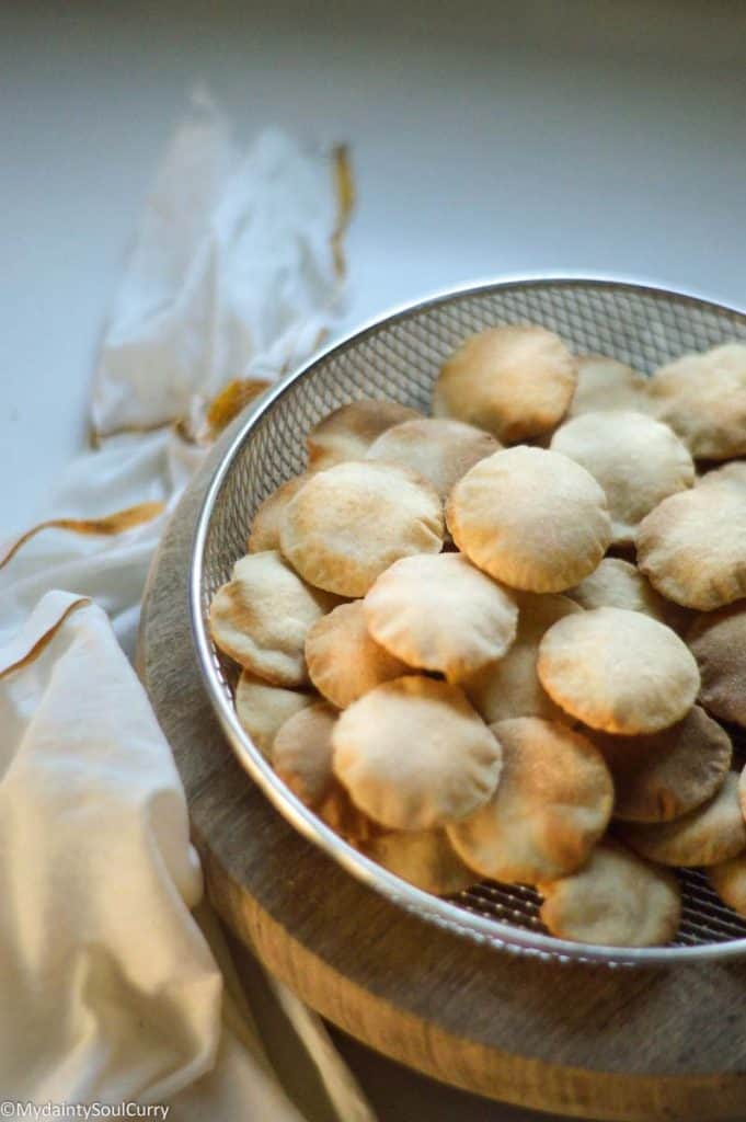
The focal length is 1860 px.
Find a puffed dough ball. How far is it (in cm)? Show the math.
Pixel: (415, 755)
Endpoints: (334, 733), (498, 778)
Size in pixels = √((498 − 334)² + (778 − 733)²) = 170 px
Physical size ≈ 4.5 cm
Distance from the camera = focal length × physical size ÷ size in pixels = 1860 × 4.5 ÷ 170 = 49.2 cm
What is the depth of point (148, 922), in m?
0.520
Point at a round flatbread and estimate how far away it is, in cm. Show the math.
Pixel: (538, 805)
Endpoints: (496, 880), (578, 734)
Size in pixels = √((578 − 496)² + (880 − 734)²) = 167 px
Physical size ≈ 4.5 cm
Distance from the camera = focal length × physical size ÷ size in pixels = 1860 × 4.5 ÷ 167 = 50.1 cm
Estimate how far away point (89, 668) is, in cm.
55.3
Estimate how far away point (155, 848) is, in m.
0.516
